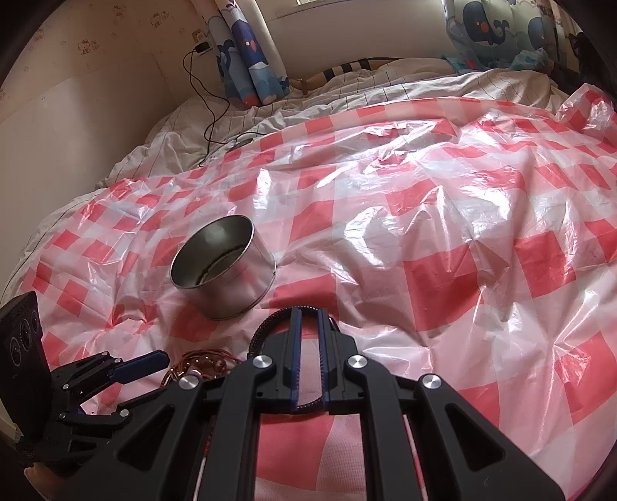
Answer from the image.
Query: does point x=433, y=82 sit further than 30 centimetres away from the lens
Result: Yes
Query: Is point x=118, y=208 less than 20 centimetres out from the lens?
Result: No
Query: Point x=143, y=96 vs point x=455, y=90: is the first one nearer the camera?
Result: No
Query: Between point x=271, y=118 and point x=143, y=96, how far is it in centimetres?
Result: Around 72.8 centimetres.
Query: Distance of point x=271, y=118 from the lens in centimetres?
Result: Point x=271, y=118 sits about 63.5 centimetres away.
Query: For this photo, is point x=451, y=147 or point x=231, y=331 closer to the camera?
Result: Looks like point x=231, y=331.
